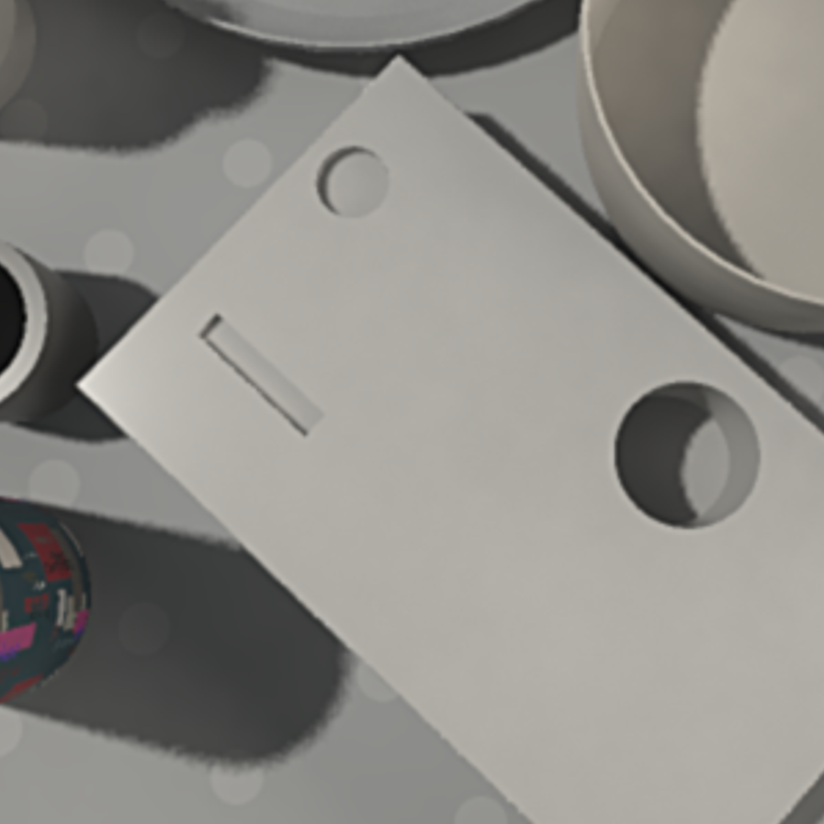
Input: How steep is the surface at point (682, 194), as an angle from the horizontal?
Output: 0°.
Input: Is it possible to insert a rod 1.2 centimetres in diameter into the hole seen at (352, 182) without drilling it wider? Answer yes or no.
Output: Yes.
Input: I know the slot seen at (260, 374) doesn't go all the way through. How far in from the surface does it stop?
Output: 0.3 centimetres.
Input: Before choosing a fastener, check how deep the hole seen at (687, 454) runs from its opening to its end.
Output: 3.9 centimetres.
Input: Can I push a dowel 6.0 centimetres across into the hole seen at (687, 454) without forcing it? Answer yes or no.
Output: No.
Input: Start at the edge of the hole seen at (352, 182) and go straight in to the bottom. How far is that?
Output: 0.4 centimetres.
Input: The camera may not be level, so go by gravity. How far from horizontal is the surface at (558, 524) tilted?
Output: 0°.
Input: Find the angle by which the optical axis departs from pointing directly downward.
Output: 6°.
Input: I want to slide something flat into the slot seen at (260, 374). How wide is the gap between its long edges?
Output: 0.7 centimetres.
